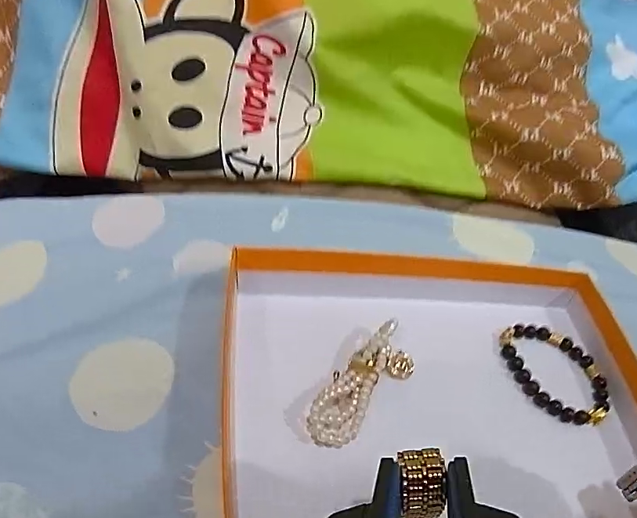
(1) What's the 3D distance the point at (336, 33) to the point at (504, 37)? [mm]
Solution: around 151 millimeters
(2) The point at (566, 290) is how far from the camera? [mm]
Solution: around 265 millimeters
(3) how far away is the point at (440, 314) from the camera in this shot
[mm]
Solution: around 256 millimeters
(4) Calculate the distance from the point at (384, 436) to the point at (110, 72). [mm]
Solution: around 315 millimeters
(5) what's the real distance the point at (566, 290) to the point at (625, 506)
[mm]
Solution: around 136 millimeters
